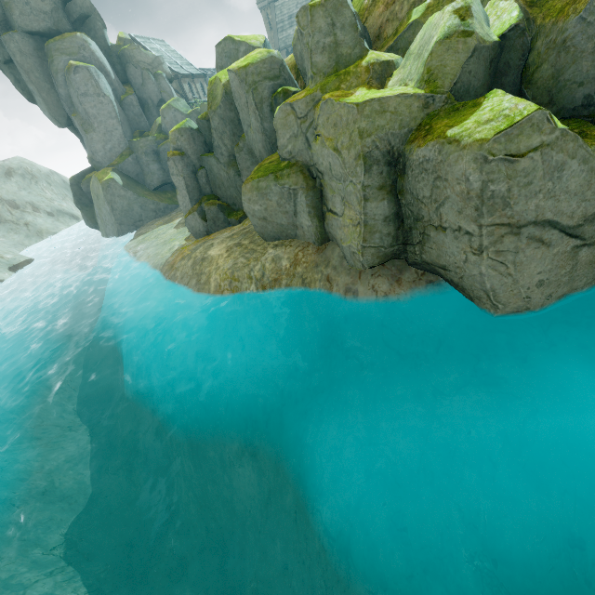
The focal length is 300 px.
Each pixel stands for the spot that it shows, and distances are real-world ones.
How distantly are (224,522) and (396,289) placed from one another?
38.9 ft

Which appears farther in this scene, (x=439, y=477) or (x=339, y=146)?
(x=339, y=146)

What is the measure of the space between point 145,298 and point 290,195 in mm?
10723

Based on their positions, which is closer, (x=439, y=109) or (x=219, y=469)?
(x=439, y=109)

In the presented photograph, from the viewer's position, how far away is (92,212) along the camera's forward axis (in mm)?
34312

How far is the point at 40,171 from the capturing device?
185 ft

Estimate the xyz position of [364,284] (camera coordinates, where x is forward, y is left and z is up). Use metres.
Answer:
(9.27, -2.10, 0.39)

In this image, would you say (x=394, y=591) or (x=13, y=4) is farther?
(x=13, y=4)

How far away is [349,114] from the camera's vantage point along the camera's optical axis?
293 inches

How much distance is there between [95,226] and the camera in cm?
3466

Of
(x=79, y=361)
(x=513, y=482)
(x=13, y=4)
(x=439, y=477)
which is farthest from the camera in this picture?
(x=13, y=4)

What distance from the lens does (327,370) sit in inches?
386

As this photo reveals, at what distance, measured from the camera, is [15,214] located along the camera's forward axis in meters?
49.7

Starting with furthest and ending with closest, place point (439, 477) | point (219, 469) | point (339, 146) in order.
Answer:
point (219, 469), point (339, 146), point (439, 477)

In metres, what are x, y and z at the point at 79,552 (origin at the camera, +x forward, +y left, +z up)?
(12.48, 9.15, -10.71)

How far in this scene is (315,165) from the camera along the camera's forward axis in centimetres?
986

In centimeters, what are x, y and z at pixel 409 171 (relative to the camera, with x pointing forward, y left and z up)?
(704, -265, 298)

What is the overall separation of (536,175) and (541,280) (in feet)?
7.58

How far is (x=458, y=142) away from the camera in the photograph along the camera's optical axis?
570 cm

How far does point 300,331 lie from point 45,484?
1400 cm

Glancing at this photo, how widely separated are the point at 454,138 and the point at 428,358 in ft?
16.9

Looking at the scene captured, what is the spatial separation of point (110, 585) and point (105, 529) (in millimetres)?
2169

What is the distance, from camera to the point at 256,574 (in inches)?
454
